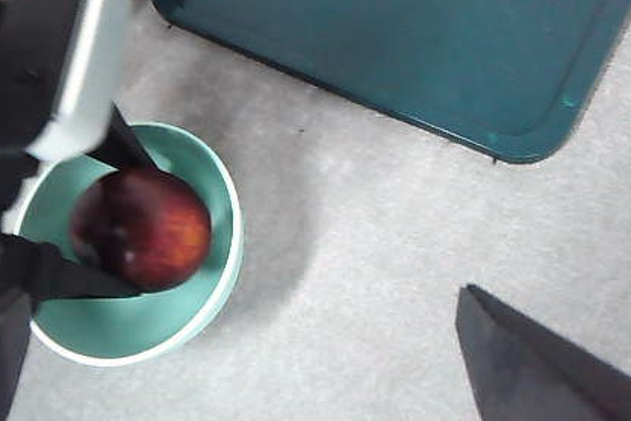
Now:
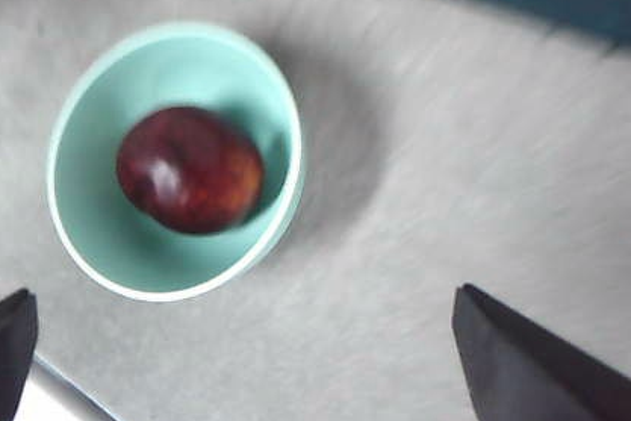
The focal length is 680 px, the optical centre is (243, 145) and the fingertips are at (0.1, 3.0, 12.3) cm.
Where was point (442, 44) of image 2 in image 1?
[361, 148]
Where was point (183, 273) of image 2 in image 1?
[127, 342]
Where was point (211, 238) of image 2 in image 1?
[157, 304]
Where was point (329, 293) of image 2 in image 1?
[258, 365]
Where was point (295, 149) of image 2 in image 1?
[235, 230]
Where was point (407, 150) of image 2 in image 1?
[330, 238]
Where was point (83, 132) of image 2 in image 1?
[43, 211]
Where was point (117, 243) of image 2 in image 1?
[65, 313]
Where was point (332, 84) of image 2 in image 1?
[268, 178]
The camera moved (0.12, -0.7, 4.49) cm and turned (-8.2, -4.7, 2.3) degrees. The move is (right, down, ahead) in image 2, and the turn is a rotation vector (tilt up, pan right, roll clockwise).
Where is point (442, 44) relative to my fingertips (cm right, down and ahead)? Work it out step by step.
In image 1: (361, 148)
Lens distortion: small
Without the rotation = (361, 148) rotated by (8.2, 4.7, -2.3) degrees = (419, 43)
Disparity in x = 419 - 442 = -23 px
Pixels from centre = 419 - 243 = 176 px
Depth = (focal length · move right - pixels from centre · move ahead) / disparity = (680 · 0.12 - 176 · 4.49) / (-23) = (81.6 - 790.24) / (-23) = -708.64 / (-23) = 30.8 cm
Right of the camera = (x - centre x) · depth / focal length = (442 - 243) · 30.8 / 680 = 9.0 cm
Down from the camera = (y - centre y) · depth / focal length = (44 - 145) · 30.8 / 680 = -4.6 cm
From the fingertips = (right, down, depth) - fingertips = (9.0, -4.6, 30.8) - (0.1, 3.0, 12.3) = (8.9, -7.6, 18.5) cm
Between the fingers? no
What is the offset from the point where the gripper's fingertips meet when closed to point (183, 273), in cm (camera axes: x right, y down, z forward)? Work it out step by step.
In image 1: (127, 342)
Lens distortion: small
Without the rotation = (127, 342) rotated by (8.2, 4.7, -2.3) degrees = (192, 242)
Disparity in y = 242 - 273 = -31 px
Pixels from centre = 242 - 145 = 97 px
Depth = (focal length · move down - pixels from centre · move ahead) / disparity = (680 · (-0.7) - 97 · 4.49) / (-31) = (-476 - 435.53) / (-31) = -911.53 / (-31) = 29.4 cm
Right of the camera = (x - centre x) · depth / focal length = (183 - 243) · 29.4 / 680 = -2.6 cm
Down from the camera = (y - centre y) · depth / focal length = (273 - 145) · 29.4 / 680 = 5.5 cm
From the fingertips = (right, down, depth) - fingertips = (-2.6, 5.5, 29.4) - (0.1, 3.0, 12.3) = (-2.7, 2.5, 17.1) cm
Between the fingers? no
